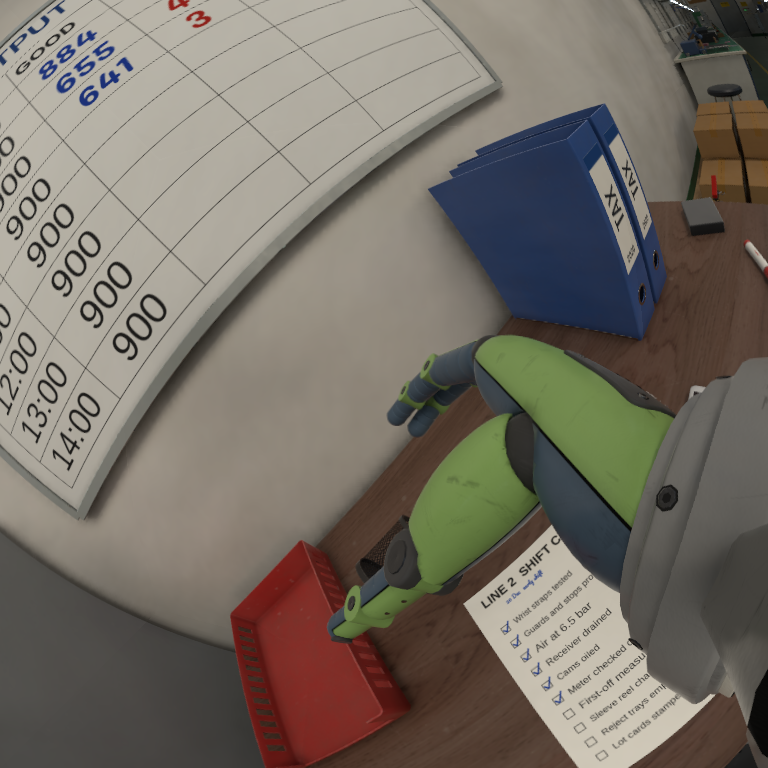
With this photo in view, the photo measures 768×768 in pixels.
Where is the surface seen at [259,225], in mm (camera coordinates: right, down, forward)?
(-179, -228, 418)

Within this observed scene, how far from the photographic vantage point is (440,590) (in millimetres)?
95

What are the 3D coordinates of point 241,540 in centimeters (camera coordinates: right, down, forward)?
(-26.8, 29.4, 53.8)

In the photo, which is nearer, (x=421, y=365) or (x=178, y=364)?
(x=178, y=364)

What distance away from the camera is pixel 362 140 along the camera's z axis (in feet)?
1.45

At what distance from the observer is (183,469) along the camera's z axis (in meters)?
0.46

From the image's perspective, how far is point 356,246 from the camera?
0.50 meters

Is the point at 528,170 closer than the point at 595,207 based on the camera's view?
No

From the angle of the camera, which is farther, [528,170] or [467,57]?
[467,57]

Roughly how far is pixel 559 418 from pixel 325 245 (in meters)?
0.49

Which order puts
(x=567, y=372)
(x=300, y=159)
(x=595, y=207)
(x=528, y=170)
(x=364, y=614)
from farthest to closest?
(x=300, y=159) > (x=528, y=170) > (x=595, y=207) > (x=364, y=614) > (x=567, y=372)

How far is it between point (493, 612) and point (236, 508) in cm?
44.4

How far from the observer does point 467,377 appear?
14.4 centimetres

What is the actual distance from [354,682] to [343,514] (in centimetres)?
33.0

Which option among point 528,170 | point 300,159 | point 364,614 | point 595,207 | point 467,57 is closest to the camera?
point 364,614

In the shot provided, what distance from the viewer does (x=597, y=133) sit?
271mm

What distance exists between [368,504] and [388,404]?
0.620ft

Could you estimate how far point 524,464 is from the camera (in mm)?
73

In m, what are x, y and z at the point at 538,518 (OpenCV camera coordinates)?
(0.194, 0.169, 0.363)

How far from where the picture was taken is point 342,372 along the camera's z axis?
1.793 feet

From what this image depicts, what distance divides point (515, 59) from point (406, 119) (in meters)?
0.48

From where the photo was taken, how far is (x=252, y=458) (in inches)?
20.23

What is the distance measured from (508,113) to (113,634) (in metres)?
1.40
